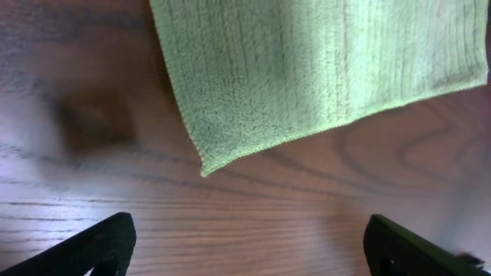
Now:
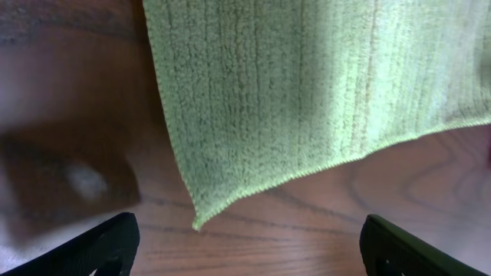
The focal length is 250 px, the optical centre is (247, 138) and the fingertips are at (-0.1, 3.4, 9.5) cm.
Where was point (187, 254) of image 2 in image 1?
[200, 205]
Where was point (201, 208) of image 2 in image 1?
[206, 159]
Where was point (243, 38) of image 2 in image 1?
[229, 23]
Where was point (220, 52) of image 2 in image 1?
[212, 36]
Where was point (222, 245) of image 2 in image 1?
[229, 200]
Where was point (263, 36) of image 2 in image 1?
[245, 20]
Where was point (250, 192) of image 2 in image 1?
[248, 152]
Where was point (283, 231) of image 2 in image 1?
[283, 191]
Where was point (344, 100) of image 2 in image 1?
[326, 71]
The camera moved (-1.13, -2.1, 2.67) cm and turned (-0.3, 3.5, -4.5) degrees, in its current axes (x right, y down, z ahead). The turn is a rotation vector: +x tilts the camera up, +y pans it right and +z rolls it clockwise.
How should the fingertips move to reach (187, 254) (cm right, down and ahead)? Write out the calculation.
Match in image 1: (200, 205)
Lens distortion: small
Without the rotation = (200, 205) rotated by (0.3, -3.5, 4.5) degrees = (179, 200)
Shift in y = 200 − 254 = -54 px
Pixels from centre = 200 − 138 = 62 px
Depth = (focal length × move down − pixels from centre × move ahead) / shift = (250 × (-2.1) − 62 × 2.67) / (-54) = (-525 − 165.54) / (-54) = -690.54 / (-54) = 12.8 cm
Right of the camera = (x − centre x) × depth / focal length = (187 − 247) × 12.8 / 250 = -3.1 cm
Down from the camera = (y − centre y) × depth / focal length = (254 − 138) × 12.8 / 250 = 5.9 cm
From the fingertips = (right, down, depth) − fingertips = (-3.1, 5.9, 12.8) − (-0.1, 3.4, 9.5) = (-3.0, 2.5, 3.3) cm
If I closed now, would that point be between the fingertips? no
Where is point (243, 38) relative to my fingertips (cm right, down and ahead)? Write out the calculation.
Match in image 1: (229, 23)
Lens distortion: small
Without the rotation = (229, 23) rotated by (0.3, -3.5, 4.5) degrees = (223, 19)
Shift in x = 223 − 243 = -20 px
Pixels from centre = 223 − 247 = -24 px
Depth = (focal length × move right − pixels from centre × move ahead) / shift = (250 × (-1.13) − (-24) × 2.67) / (-20) = (-282.5 − (-64.08)) / (-20) = -218.42 / (-20) = 10.9 cm
Right of the camera = (x − centre x) × depth / focal length = (243 − 247) × 10.9 / 250 = -0.2 cm
Down from the camera = (y − centre y) × depth / focal length = (38 − 138) × 10.9 / 250 = -4.4 cm
From the fingertips = (right, down, depth) − fingertips = (-0.2, -4.4, 10.9) − (-0.1, 3.4, 9.5) = (-0.1, -7.8, 1.4) cm
If I closed now, would that point be between the fingertips? no
